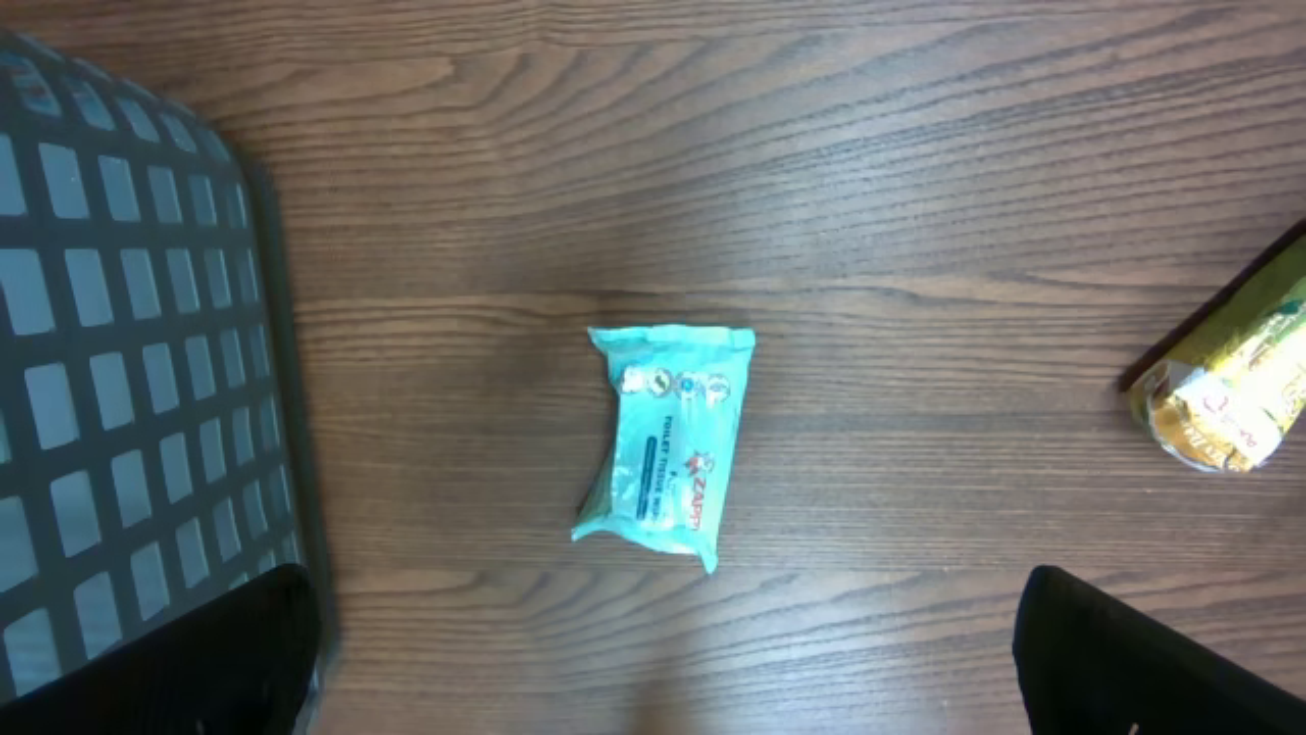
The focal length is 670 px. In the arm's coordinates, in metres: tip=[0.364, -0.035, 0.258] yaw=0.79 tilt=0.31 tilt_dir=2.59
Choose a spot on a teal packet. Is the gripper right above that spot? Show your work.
Teal packet: at (678, 366)
Spot straight below the gripper: (690, 358)
Error right in the image ≈ -0.006 m
Error up in the image ≈ -0.004 m
Image right, in the arm's axes = (cos(yaw), sin(yaw)) = (cos(0.79), sin(0.79)) = (0.704, 0.710)
Image up, in the arm's axes = (-sin(yaw), cos(yaw)) = (-0.710, 0.704)
Move = error right × image right + error up × image up = -0.006 × (0.704, 0.710) + (-0.004) × (-0.710, 0.704) = (-0.001, -0.007) m
Target = tip + move = (0.364, -0.035) + (-0.001, -0.007) = (0.363, -0.042) m
Distance to move = √((-0.001)² + (-0.007)²) = 0.007 m
Lined up (within 0.02 m)? 0.007 < 0.02, so yes
